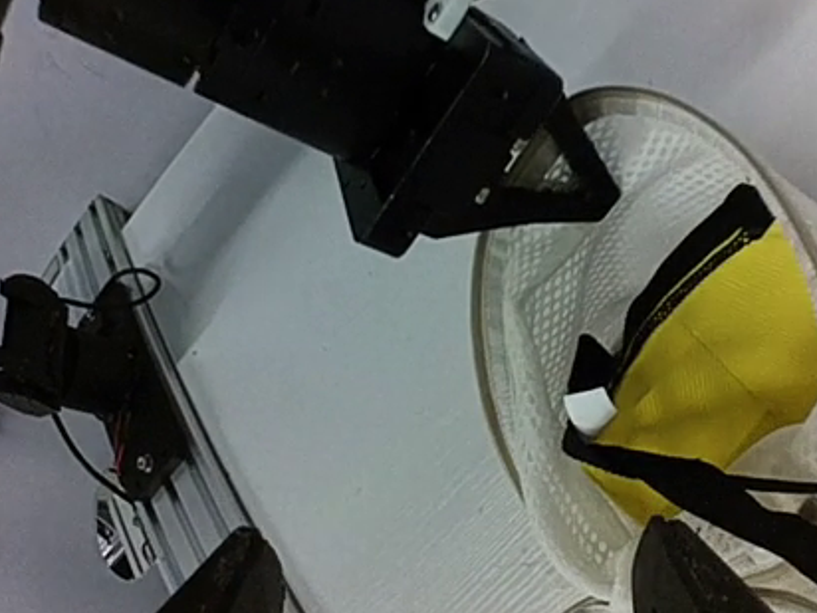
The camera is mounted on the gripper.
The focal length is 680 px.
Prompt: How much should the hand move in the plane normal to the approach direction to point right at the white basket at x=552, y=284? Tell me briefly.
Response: Go 3.7cm right and 5.1cm down.

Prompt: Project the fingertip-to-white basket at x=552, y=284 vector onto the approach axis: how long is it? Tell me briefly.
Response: The white basket at x=552, y=284 is 16.3cm ahead.

